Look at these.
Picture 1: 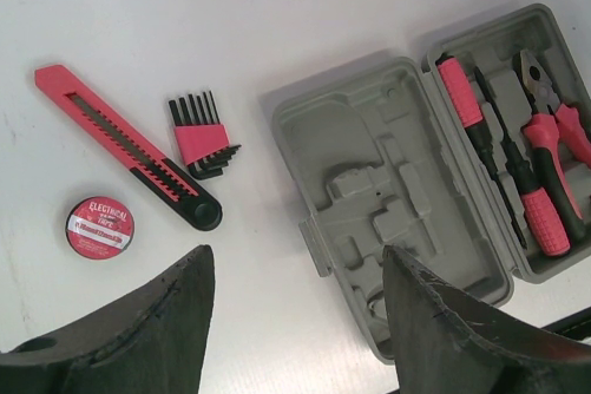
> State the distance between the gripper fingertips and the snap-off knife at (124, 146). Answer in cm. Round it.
21cm
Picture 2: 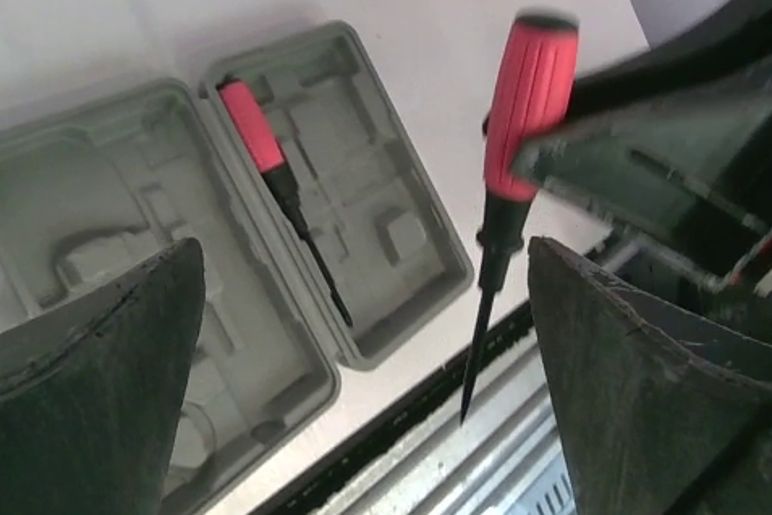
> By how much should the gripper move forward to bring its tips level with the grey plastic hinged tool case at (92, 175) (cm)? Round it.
13cm
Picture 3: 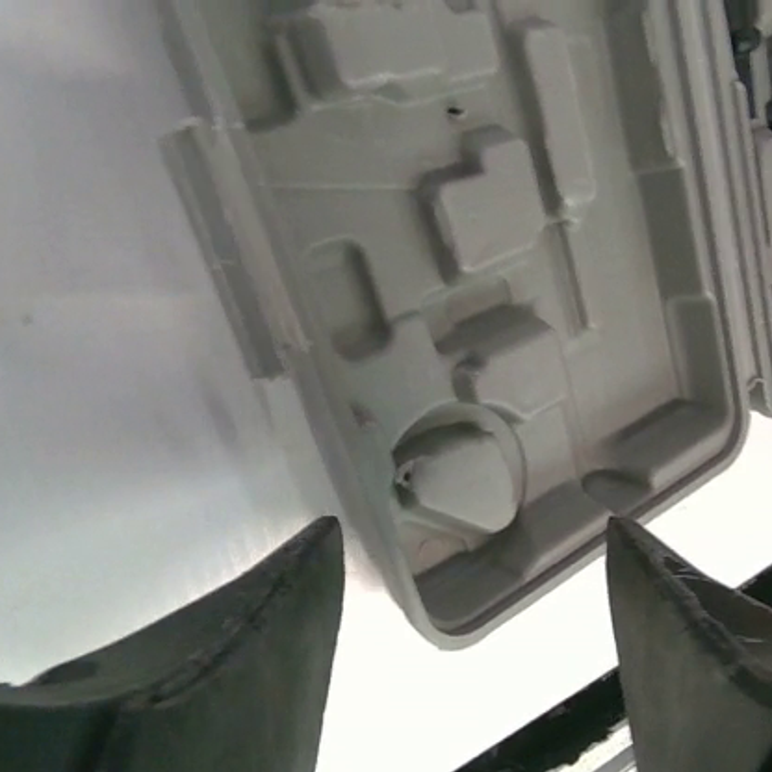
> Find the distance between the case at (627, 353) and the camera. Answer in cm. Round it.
21cm
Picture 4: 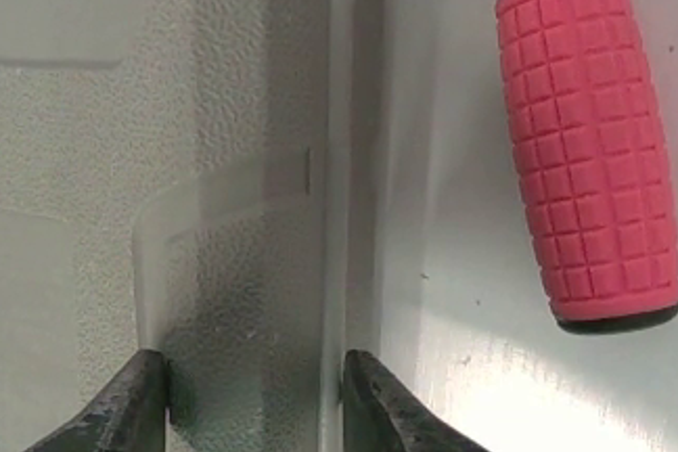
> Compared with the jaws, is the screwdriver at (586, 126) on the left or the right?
right
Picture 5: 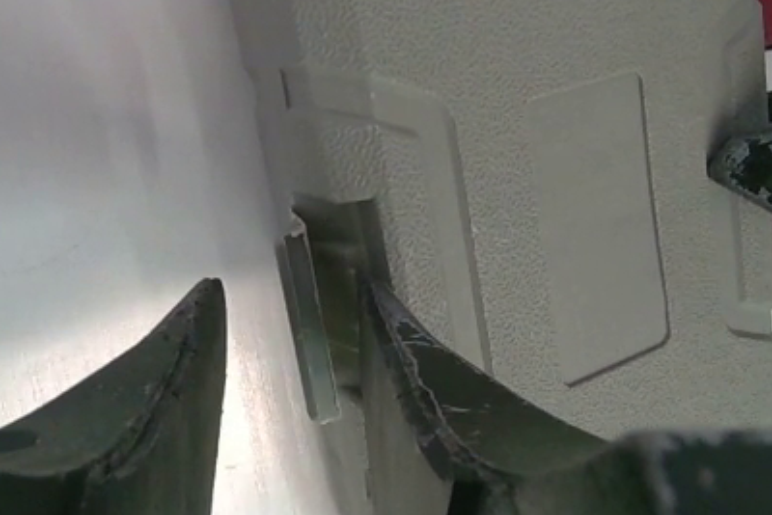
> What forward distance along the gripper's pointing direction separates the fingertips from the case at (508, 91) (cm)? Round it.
4cm
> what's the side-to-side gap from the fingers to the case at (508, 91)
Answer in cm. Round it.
right 5cm
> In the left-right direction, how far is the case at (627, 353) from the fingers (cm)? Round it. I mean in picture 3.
right 4cm
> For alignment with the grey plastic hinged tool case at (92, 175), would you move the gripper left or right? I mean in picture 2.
left
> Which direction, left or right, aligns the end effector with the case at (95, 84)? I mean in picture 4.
left
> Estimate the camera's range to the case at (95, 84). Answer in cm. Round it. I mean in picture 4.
15cm
